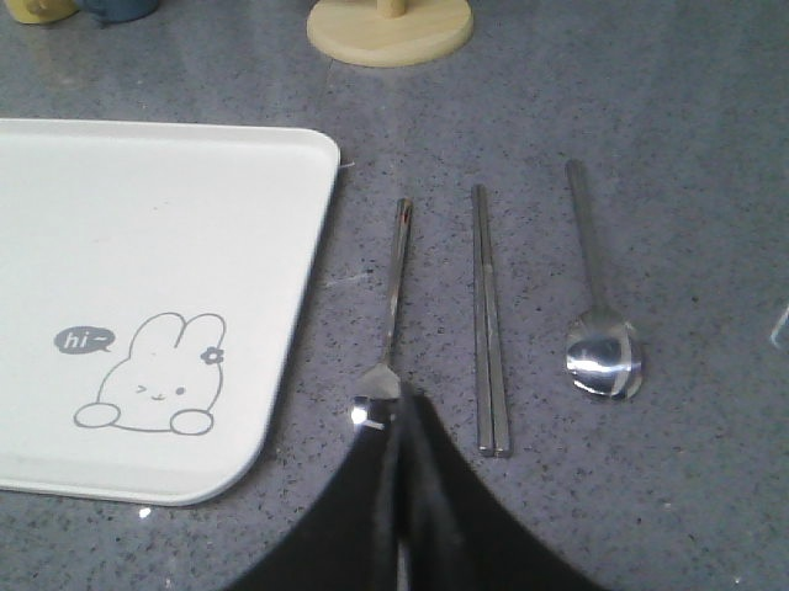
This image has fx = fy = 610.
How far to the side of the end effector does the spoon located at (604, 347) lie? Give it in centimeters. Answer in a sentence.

The lateral move that lines the hand up with the spoon located at (604, 347) is 10.3 centimeters right.

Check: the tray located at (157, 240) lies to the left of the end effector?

Yes

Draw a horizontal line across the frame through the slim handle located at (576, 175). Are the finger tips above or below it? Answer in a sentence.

In the frame, the finger tips are below the slim handle located at (576, 175).

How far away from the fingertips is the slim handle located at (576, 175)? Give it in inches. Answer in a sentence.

Measured from the fingertips, the slim handle located at (576, 175) is 12.7 inches away.

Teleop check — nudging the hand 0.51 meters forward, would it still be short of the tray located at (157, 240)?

No

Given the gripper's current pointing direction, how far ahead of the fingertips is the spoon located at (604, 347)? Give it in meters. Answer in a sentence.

To be level with the spoon located at (604, 347), the gripper must still advance 0.177 meters.

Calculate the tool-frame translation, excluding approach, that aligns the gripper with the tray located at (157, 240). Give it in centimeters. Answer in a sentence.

The in-plane displacement from the gripper axis to the tray located at (157, 240) amounts to 14.7 centimeters left and 3.6 centimeters down.

